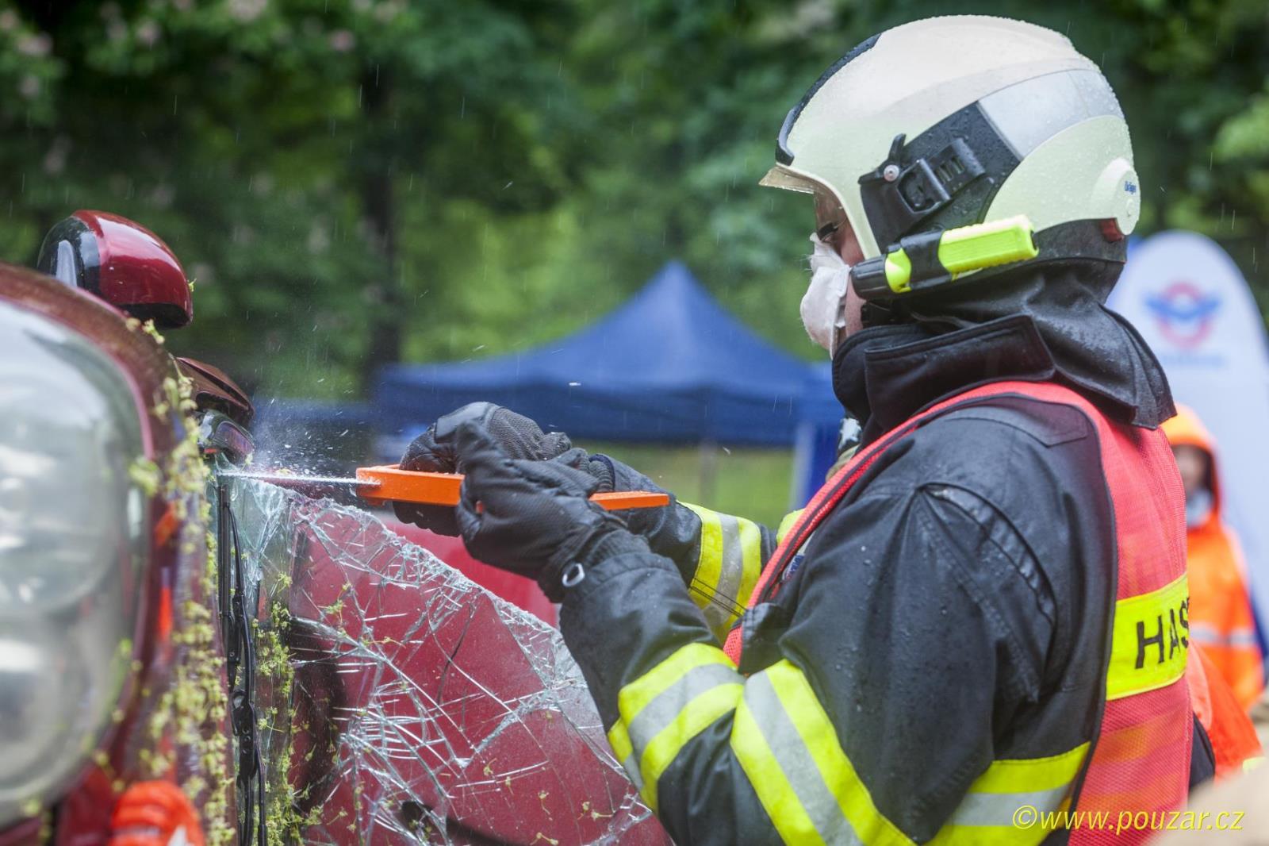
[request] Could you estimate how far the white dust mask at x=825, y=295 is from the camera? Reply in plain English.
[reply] Looks like 1.73 m.
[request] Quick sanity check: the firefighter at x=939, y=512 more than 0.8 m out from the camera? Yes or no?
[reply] yes
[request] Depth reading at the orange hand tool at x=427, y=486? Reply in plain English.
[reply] Estimated at 1.59 m.
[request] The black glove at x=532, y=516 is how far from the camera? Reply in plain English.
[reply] It's 1.53 m away.
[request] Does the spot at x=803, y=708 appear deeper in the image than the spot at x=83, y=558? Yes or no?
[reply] yes
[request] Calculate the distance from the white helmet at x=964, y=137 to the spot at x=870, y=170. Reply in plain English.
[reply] That's roughly 0.09 m.
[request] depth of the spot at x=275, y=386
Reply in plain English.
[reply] The camera is 1.64 m from the spot at x=275, y=386.
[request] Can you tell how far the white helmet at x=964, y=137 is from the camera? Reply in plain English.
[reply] 1.59 m from the camera.
